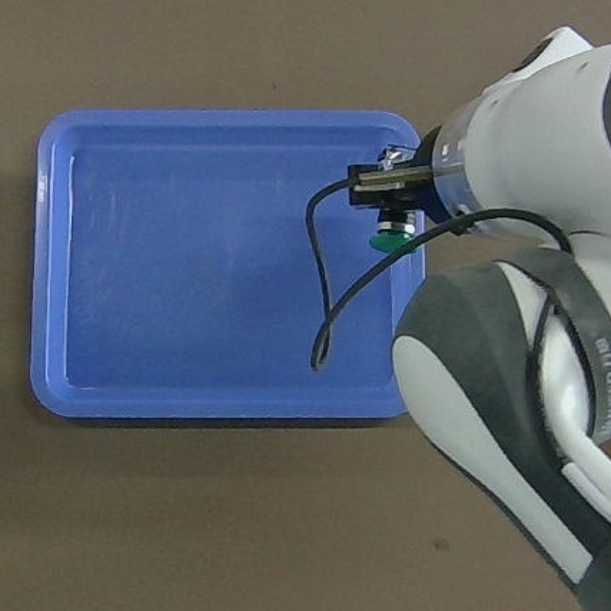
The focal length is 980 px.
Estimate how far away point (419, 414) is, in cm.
46.9
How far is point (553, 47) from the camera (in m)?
0.574
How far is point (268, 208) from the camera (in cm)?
88.8
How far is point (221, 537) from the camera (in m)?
0.851
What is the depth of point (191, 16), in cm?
91.6
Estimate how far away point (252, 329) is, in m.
0.872
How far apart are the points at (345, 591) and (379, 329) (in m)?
0.228
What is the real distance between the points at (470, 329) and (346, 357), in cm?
43.6
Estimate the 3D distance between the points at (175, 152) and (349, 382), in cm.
26.0
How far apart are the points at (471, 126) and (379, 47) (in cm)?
39.5
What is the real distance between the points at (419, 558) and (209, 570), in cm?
18.2
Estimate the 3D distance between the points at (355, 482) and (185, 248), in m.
0.257
